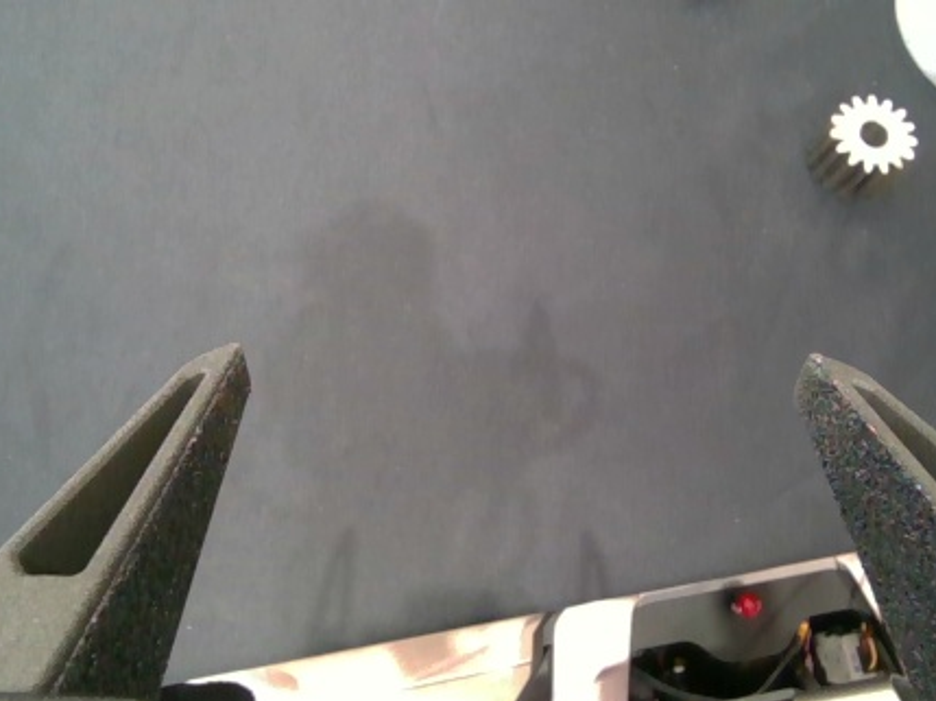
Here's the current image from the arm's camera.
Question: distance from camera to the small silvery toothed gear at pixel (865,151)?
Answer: 33.8cm

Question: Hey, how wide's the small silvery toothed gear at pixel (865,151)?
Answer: 3.9cm

